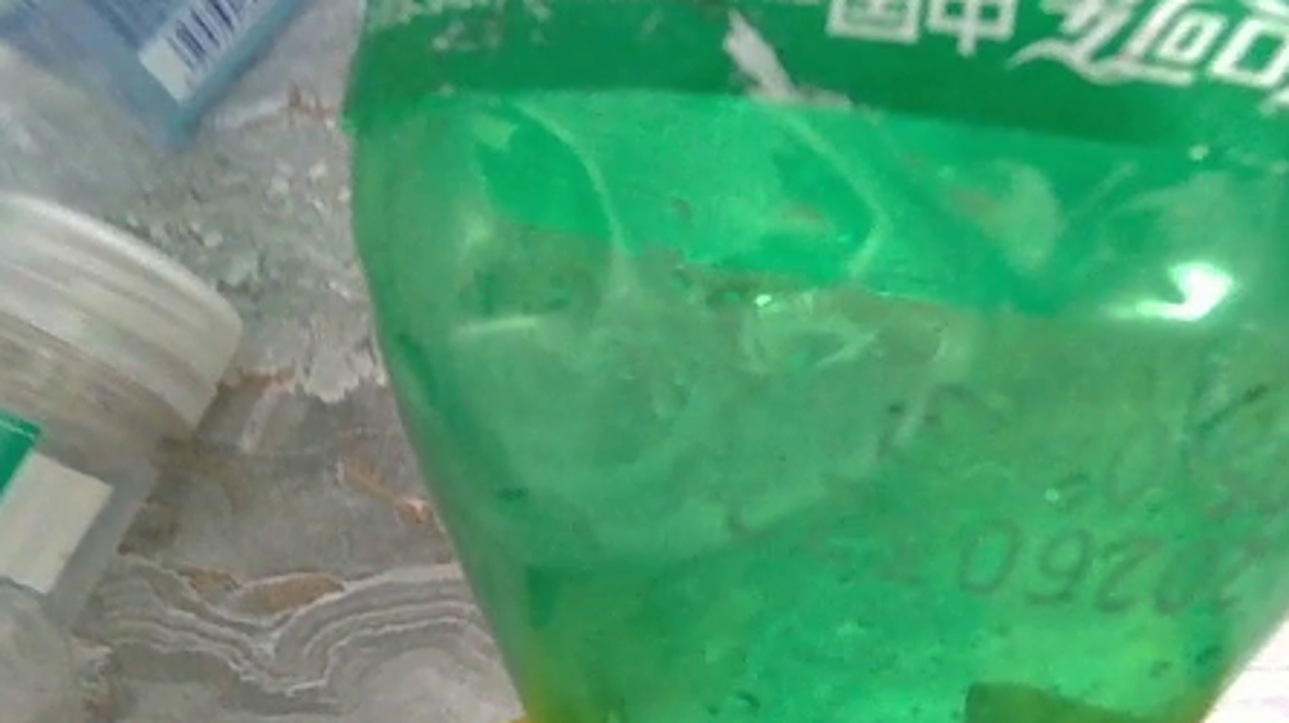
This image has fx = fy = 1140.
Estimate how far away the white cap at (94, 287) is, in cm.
15.0
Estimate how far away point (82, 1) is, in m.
0.154
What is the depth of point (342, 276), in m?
0.195
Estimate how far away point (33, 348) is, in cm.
14.8
